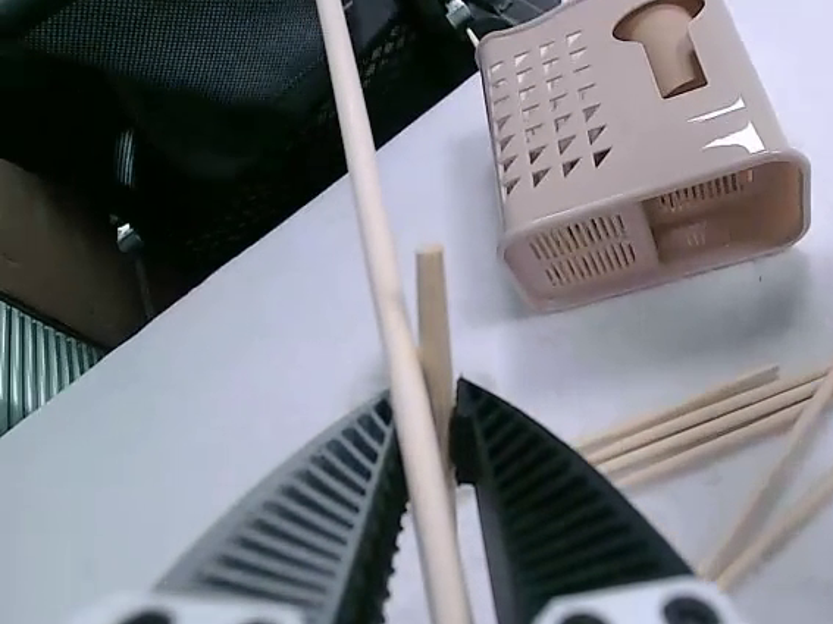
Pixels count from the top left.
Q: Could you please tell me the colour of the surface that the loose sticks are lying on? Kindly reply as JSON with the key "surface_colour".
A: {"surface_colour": "white"}
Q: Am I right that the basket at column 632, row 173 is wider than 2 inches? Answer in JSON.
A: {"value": true}
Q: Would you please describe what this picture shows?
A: A gripper with dark ribbed fingers is at a white surface with thin wooden sticks in and around its jaws, near a pale pink plastic holder with cut-out holes lying on its side.
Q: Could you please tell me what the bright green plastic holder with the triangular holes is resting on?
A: The holder is actually pale pink; it's on a white surface.
